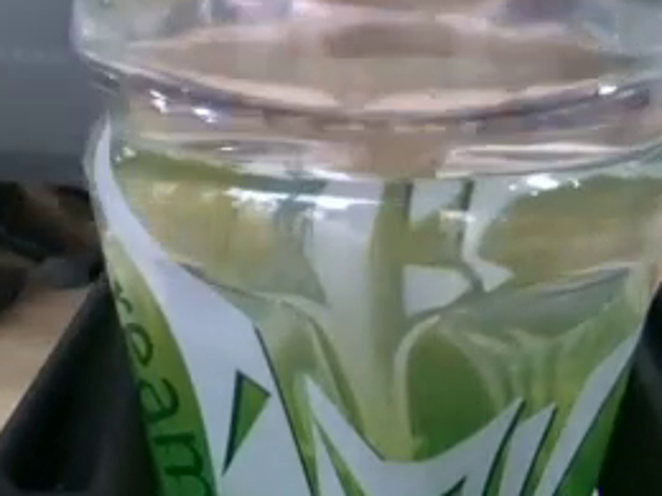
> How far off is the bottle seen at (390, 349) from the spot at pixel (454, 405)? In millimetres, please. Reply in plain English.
The spot at pixel (454, 405) and the bottle seen at (390, 349) are 9mm apart.
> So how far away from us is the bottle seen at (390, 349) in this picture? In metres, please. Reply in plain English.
The range from the camera to the bottle seen at (390, 349) is 0.078m.
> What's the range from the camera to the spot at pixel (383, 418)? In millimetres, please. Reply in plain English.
The z-distance from the camera to the spot at pixel (383, 418) is 81mm.
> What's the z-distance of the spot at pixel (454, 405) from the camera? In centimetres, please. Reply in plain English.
The spot at pixel (454, 405) has a depth from the camera of 8.2cm.
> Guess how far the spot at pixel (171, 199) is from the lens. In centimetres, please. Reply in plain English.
The spot at pixel (171, 199) sits 7.8cm from the camera.
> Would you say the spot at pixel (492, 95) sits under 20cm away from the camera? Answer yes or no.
Yes.
